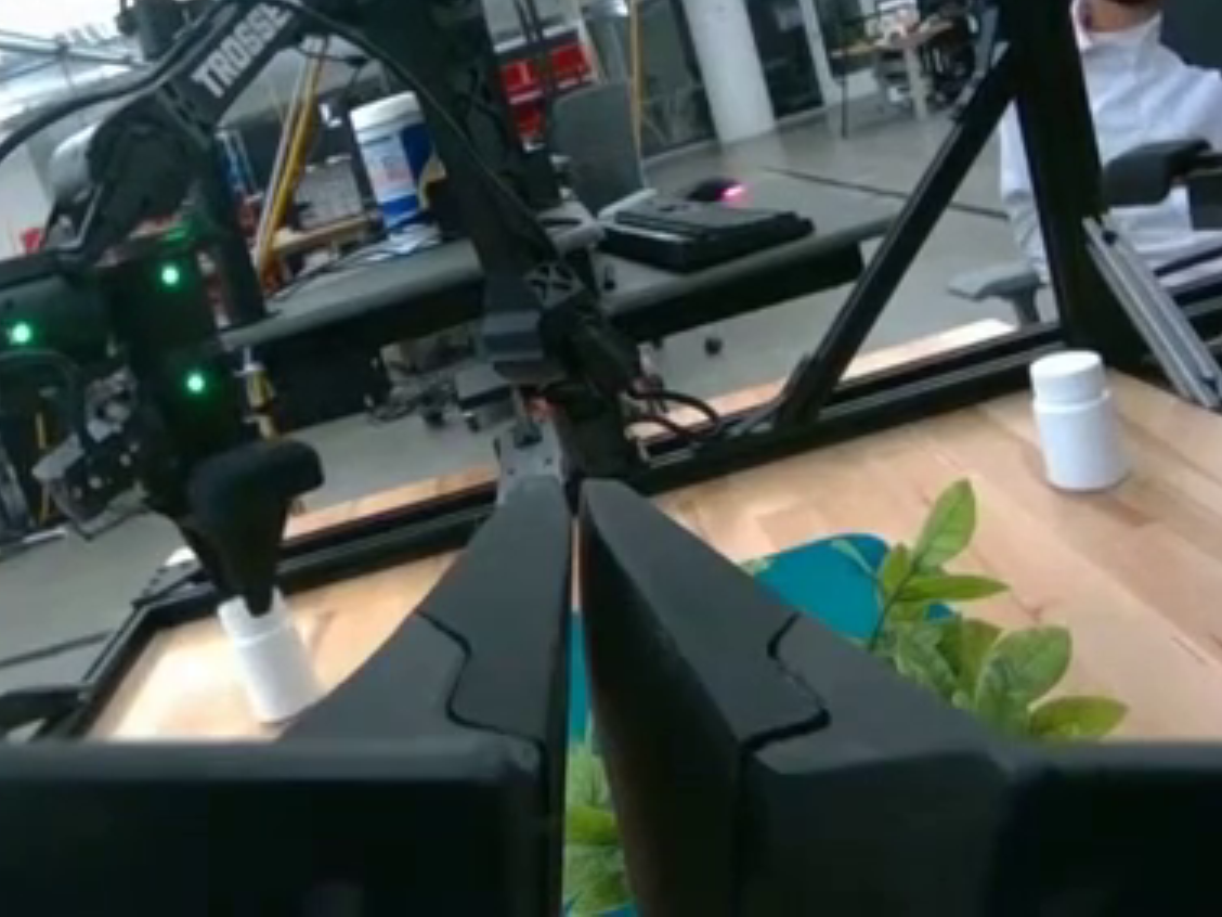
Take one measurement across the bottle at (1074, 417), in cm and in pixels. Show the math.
Physical size ≈ 7.9 cm
Edges: (1059, 356), (1092, 489)
Size in pixels = √((1092 - 1059)² + (489 - 356)²) = 137 px
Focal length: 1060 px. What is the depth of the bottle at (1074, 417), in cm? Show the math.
Distance from the camera = focal length × physical size / size in pixels = 1060 × 7.9 / 137 = 61.1 cm
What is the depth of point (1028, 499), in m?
0.614
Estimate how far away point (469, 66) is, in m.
0.697
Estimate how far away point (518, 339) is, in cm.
74.8
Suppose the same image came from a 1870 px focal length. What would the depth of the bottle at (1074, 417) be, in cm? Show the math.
Distance from the camera = focal length × physical size / size in pixels = 1870 × 7.9 / 137 = 107.8 cm
